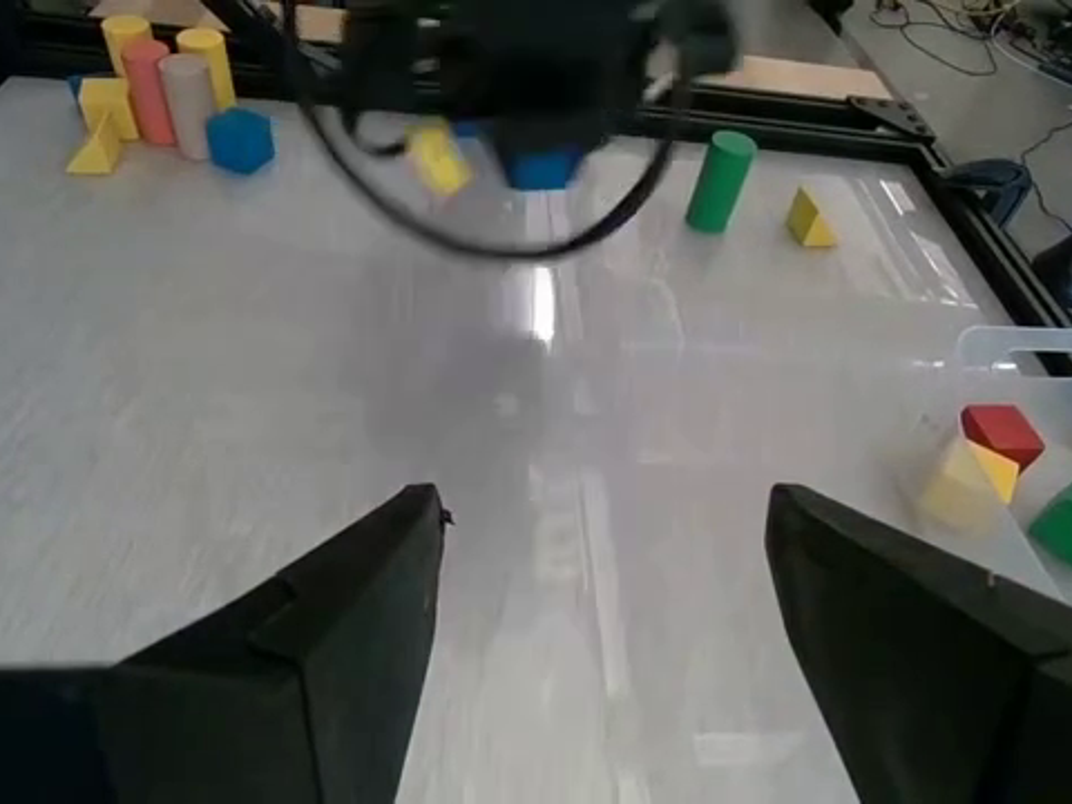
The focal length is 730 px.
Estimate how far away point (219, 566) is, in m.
0.31
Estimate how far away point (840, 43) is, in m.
3.06
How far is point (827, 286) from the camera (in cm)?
49.0
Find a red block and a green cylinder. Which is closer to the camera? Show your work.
Red block: pixel (999, 427), depth ≈ 36.5 cm
Green cylinder: pixel (731, 155), depth ≈ 47.7 cm
Compare the depths: 36.5 < 47.7
Closer to the camera: red block
